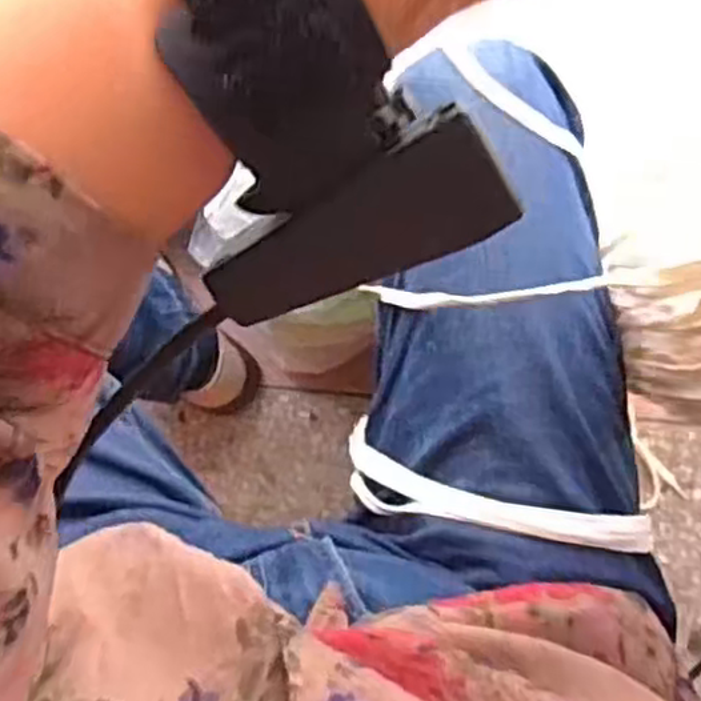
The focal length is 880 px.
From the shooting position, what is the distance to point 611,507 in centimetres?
44.7

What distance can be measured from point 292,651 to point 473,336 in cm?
19.4

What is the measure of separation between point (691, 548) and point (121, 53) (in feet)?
2.93

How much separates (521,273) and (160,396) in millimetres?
424

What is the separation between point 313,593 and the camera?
36.9cm

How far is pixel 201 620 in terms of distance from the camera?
1.038ft

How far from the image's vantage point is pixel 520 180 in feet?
1.43

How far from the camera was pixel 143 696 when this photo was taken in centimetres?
29.8

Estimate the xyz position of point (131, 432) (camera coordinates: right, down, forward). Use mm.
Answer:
(-130, 46, 528)

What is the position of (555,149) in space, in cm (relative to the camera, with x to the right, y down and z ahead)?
(10.8, -10.6, 45.2)

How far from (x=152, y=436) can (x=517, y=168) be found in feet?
0.89

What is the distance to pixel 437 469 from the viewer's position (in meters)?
0.46

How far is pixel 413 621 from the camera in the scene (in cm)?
34.2

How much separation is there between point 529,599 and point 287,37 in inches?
11.81

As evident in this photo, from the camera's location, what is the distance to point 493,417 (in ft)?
1.43

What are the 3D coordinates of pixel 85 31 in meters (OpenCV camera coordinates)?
(-0.046, -0.055, 0.143)

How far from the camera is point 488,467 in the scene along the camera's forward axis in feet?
1.46

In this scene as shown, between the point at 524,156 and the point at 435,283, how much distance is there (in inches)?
3.12
